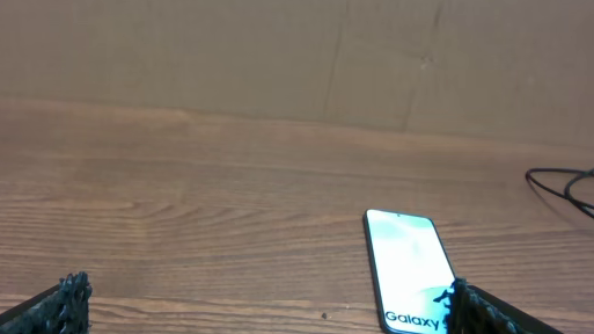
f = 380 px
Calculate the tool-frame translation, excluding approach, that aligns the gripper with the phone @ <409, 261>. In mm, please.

Go 128 millimeters to the right and 162 millimeters down.

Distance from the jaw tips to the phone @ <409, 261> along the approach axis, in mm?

207 millimeters.

